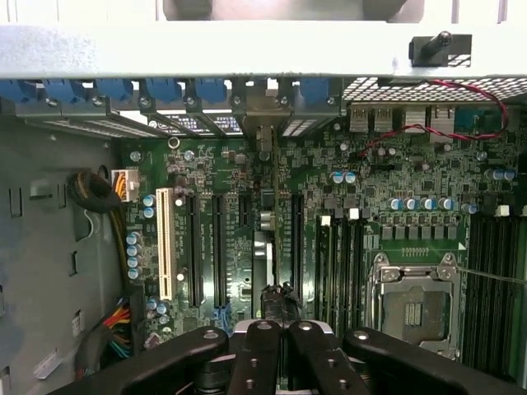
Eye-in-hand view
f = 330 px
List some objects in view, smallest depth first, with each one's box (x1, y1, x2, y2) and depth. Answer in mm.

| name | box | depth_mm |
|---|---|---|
| blue plastic clip | [0, 80, 38, 104] | 128 |
| blue plastic clip | [43, 79, 86, 104] | 129 |
| blue plastic clip | [146, 78, 182, 104] | 130 |
| blue plastic clip | [96, 78, 133, 101] | 130 |
| blue plastic clip | [195, 78, 227, 104] | 130 |
| blue plastic clip | [300, 77, 329, 105] | 132 |
| white PCI slot | [156, 188, 176, 300] | 241 |
| blue capacitor | [504, 170, 516, 181] | 246 |
| blue capacitor | [143, 207, 155, 219] | 247 |
| blue capacitor | [142, 194, 156, 207] | 247 |
| blue capacitor | [420, 198, 437, 210] | 247 |
| black RAM slot | [291, 195, 304, 305] | 248 |
| blue capacitor | [388, 198, 403, 210] | 248 |
| blue capacitor | [126, 231, 142, 245] | 249 |
| blue capacitor | [127, 257, 139, 268] | 250 |
| black RAM slot | [239, 194, 251, 227] | 252 |
| black RAM slot | [212, 195, 227, 308] | 254 |
| blue capacitor | [156, 301, 169, 314] | 256 |
| green computer motherboard | [121, 119, 526, 365] | 256 |
| black RAM slot | [187, 197, 204, 307] | 256 |

